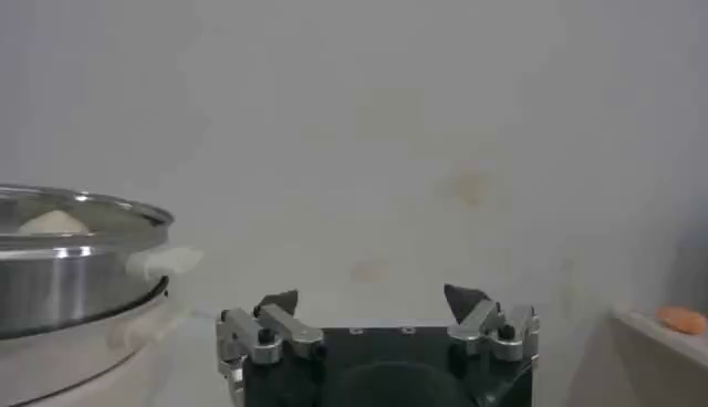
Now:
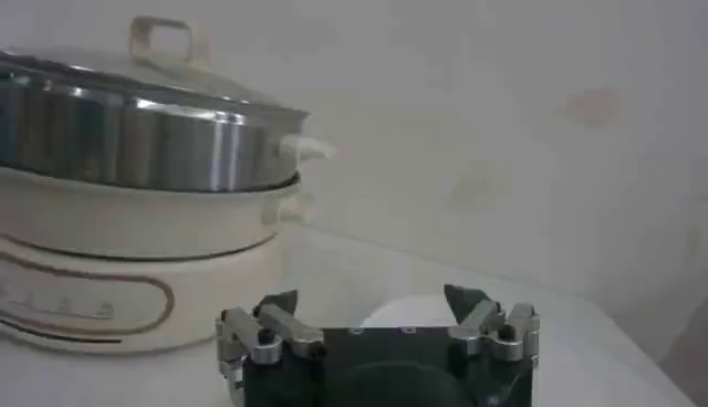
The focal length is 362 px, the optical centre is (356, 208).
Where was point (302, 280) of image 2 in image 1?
[192, 386]
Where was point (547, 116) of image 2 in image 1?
[436, 200]
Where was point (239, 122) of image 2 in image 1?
[85, 253]
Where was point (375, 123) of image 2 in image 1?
[279, 210]
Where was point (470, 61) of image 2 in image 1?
[364, 152]
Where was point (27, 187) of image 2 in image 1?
out of view
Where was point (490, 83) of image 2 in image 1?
[383, 171]
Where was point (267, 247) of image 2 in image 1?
[132, 368]
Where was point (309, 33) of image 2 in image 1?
[212, 127]
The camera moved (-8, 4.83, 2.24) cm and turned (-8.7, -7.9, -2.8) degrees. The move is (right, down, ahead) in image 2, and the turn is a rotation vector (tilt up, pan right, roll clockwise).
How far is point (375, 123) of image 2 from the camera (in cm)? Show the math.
Match in image 1: (279, 210)
Lens distortion: small
Without the rotation = (279, 210) rotated by (8.7, 7.9, 2.8) degrees = (331, 153)
Parallax in x = 331 - 375 = -44 px
Pixels from centre = 331 - 356 = -25 px
Depth = (focal length × move right - pixels from centre × move ahead) / parallax = (362 × (-8) - (-25) × 2.24) / (-44) = (-2896 - (-56)) / (-44) = -2840 / (-44) = 64.5 cm
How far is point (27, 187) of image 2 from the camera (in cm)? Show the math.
Match in image 1: out of view, so can't triangulate
Depth by eye ≈ 24.6 cm
